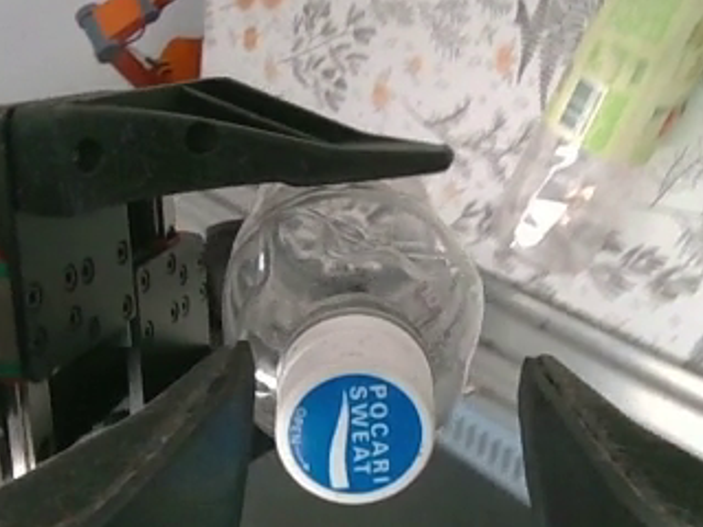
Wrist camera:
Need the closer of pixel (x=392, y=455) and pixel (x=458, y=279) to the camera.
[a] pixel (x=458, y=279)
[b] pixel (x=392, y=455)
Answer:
b
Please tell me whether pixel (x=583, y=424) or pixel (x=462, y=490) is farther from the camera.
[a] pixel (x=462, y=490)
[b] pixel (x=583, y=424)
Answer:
a
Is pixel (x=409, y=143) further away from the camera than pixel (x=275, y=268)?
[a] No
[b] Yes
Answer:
b
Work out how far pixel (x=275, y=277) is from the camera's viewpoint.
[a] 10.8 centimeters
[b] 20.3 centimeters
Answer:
b
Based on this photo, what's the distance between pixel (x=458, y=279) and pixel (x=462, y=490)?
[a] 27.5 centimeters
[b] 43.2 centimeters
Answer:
b
